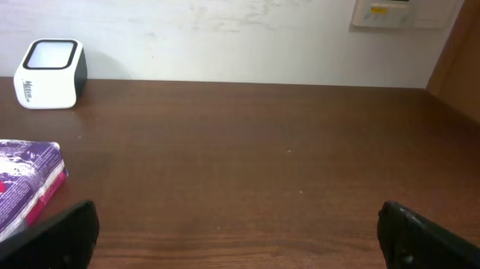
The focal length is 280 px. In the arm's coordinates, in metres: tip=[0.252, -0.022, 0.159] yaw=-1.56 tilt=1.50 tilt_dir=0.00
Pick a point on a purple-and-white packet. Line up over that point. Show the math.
Purple-and-white packet: pixel (15, 171)
Where the gripper would land: below the picture
Offset right in the picture ≈ -0.197 m
Offset up in the picture ≈ 0.130 m
Picture right, in the arm's axes = (cos(yaw), sin(yaw)) = (cos(-1.56), sin(-1.56)) = (0.011, -1.000)
Picture up, in the arm's axes = (-sin(yaw), cos(yaw)) = (1.000, 0.011)
Move = offset right * picture right + offset up * picture up = -0.197 * (0.011, -1.000) + 0.130 * (1.000, 0.011) = (0.128, 0.198) m
Goal = tip + move = (0.252, -0.022) + (0.128, 0.198) = (0.380, 0.176) m
Length of the move = sqrt(0.128^2 + 0.198^2) = 0.236 m
Lined up to begin with (within 0.02 m)? 0.236 >= 0.02, so no
